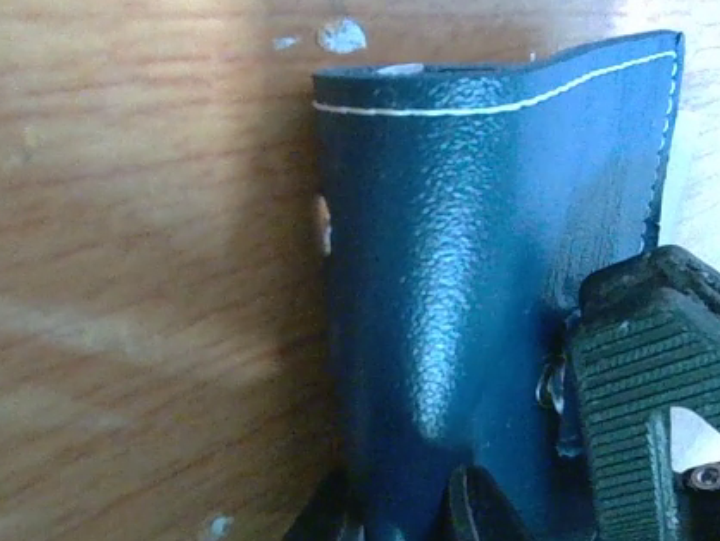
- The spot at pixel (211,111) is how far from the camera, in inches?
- Approximately 2.6 inches.
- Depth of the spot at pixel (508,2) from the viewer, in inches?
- Approximately 3.6 inches.
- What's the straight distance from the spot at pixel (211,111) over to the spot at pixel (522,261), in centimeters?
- Approximately 3.9 centimeters.
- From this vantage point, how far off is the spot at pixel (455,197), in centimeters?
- Approximately 6.6 centimeters.
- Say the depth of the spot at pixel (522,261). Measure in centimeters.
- Approximately 7.9 centimeters.
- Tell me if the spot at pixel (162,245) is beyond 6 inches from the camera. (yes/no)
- No.
